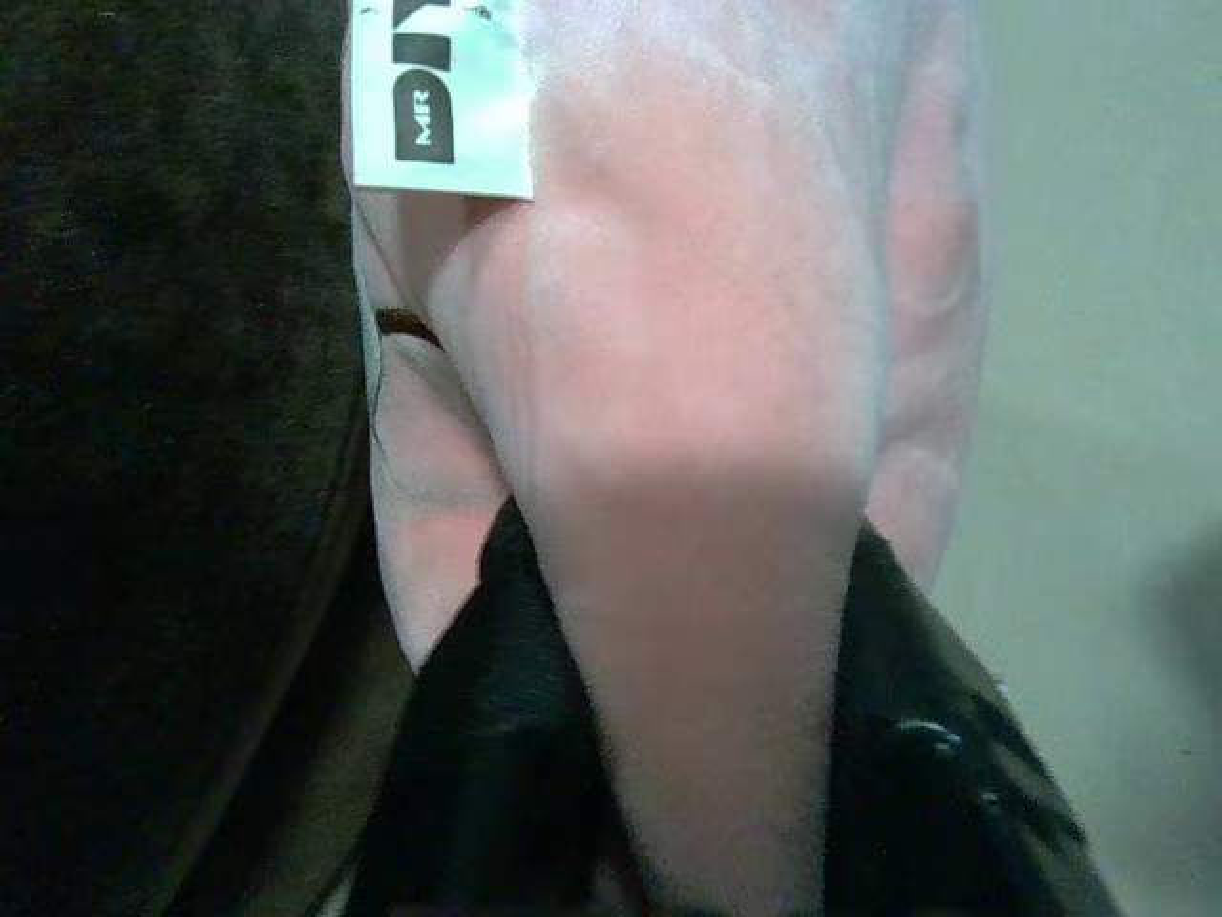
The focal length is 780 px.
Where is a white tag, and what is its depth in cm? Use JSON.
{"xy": [443, 86], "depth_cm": 6.9}
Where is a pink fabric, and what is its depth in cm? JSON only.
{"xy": [711, 358], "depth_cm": 6.5}
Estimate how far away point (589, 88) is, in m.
0.071
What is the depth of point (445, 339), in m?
0.080
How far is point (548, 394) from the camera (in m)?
0.066
